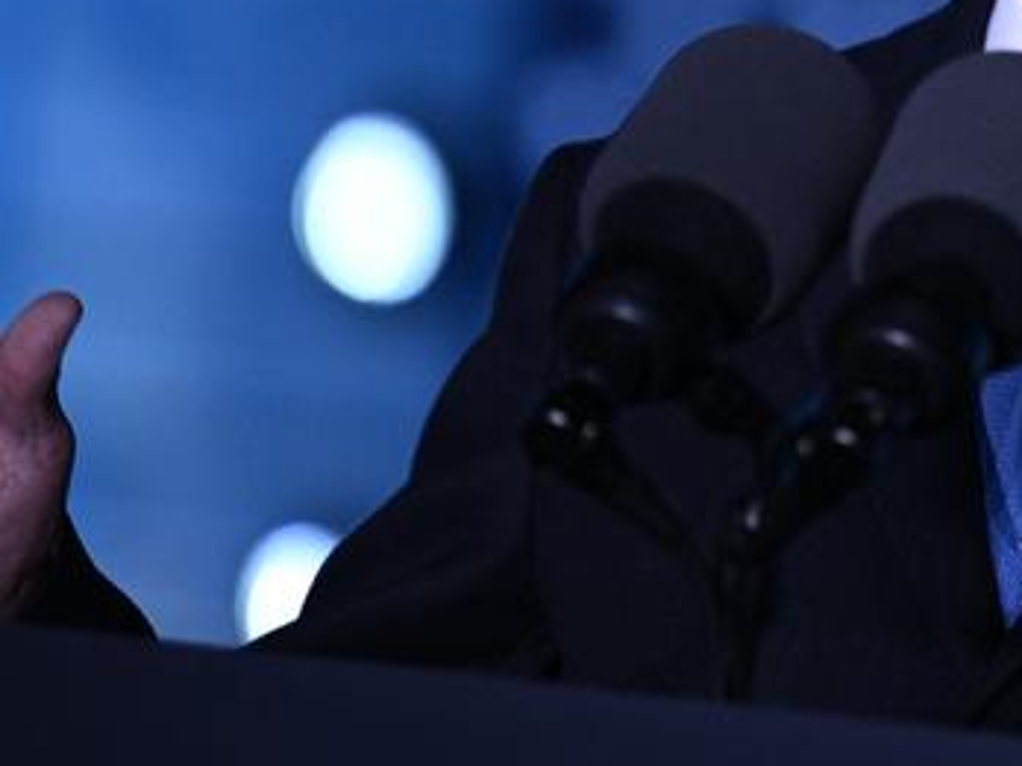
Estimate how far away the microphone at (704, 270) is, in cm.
607.6
